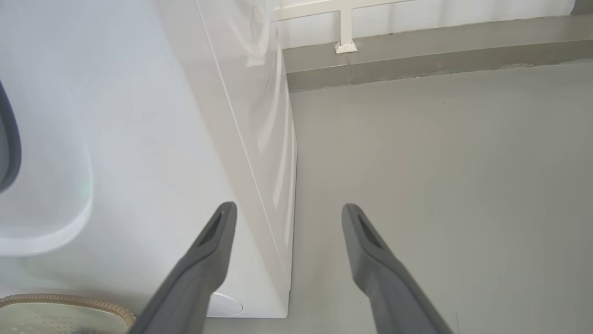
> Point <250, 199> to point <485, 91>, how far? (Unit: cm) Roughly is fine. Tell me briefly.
Point <485, 91> lies at a distance from point <250, 199> of about 83 centimeters.
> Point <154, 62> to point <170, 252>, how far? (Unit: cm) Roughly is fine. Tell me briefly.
Point <170, 252> lies at a distance from point <154, 62> of about 19 centimeters.
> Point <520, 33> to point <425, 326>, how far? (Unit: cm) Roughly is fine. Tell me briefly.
Point <425, 326> lies at a distance from point <520, 33> of about 115 centimeters.
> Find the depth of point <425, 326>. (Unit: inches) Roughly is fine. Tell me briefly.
Point <425, 326> has a depth from the camera of 2 inches.
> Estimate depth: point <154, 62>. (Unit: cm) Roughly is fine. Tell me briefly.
Measured from the camera, point <154, 62> is 12 centimeters away.
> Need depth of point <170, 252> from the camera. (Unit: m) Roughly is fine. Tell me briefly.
The camera is separated from point <170, 252> by 0.25 meters.
